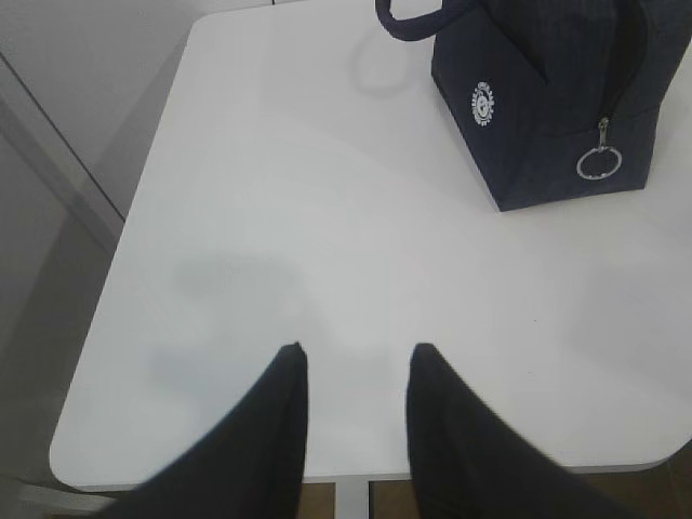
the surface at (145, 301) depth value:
444 millimeters
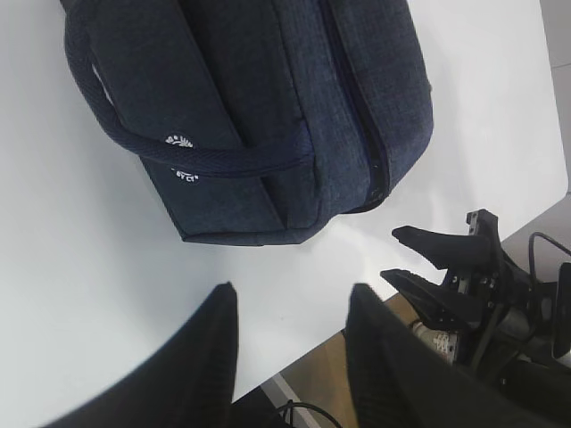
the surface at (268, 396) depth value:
848 millimeters
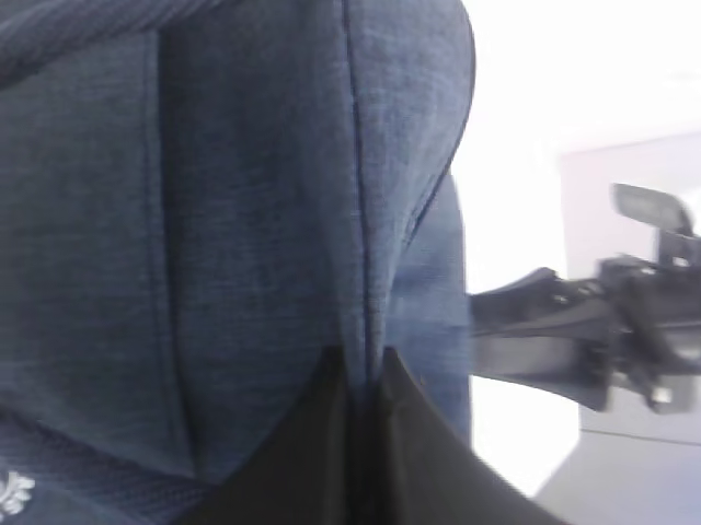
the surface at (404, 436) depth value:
81 millimeters
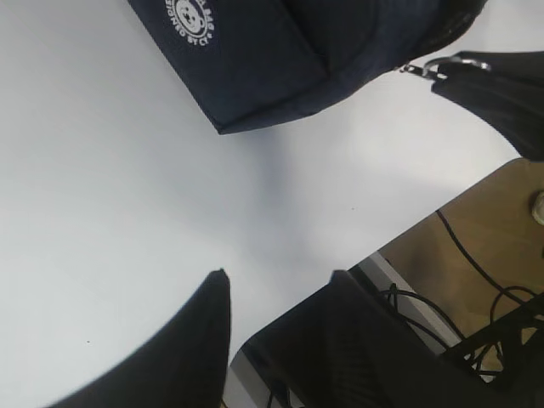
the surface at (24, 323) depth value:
287 millimeters
